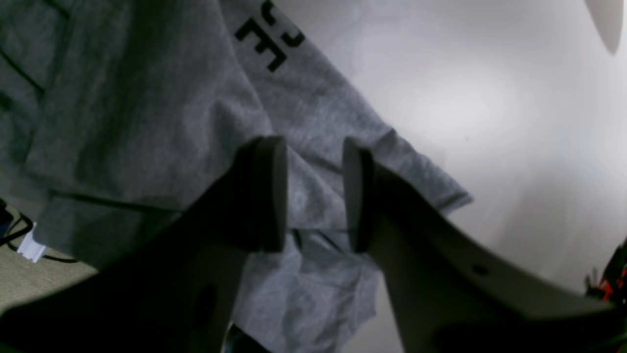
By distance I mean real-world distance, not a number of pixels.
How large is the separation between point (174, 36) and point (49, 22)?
0.07 metres

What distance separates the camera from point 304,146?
0.21 metres

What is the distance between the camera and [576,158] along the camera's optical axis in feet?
1.25

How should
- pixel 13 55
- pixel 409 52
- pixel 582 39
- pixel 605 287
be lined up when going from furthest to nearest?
pixel 605 287 → pixel 582 39 → pixel 409 52 → pixel 13 55

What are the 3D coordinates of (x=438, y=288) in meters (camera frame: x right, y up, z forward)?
(0.027, -0.024, 0.059)

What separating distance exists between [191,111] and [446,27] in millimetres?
232

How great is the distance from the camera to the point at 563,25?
0.31 m

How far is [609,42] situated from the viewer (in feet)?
1.19

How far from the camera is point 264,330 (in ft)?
0.73

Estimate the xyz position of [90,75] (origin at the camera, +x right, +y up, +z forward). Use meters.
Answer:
(-0.138, 0.062, 0.164)

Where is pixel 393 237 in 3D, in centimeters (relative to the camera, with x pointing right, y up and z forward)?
(2.3, -1.7, 7.7)

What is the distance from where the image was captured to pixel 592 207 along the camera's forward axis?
0.43 metres

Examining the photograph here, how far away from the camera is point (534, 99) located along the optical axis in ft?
1.03

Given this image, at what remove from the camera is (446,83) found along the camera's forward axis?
256 mm

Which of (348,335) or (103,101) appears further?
(348,335)

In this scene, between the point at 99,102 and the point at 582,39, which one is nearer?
the point at 99,102

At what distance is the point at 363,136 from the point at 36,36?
0.22 metres

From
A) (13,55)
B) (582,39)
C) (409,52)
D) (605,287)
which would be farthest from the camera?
(605,287)

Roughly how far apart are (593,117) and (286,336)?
50.2 centimetres

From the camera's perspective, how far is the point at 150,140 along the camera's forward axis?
17.3 centimetres

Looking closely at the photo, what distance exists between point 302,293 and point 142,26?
0.742ft

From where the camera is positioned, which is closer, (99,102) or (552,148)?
(99,102)

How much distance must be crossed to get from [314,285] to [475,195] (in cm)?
20.9
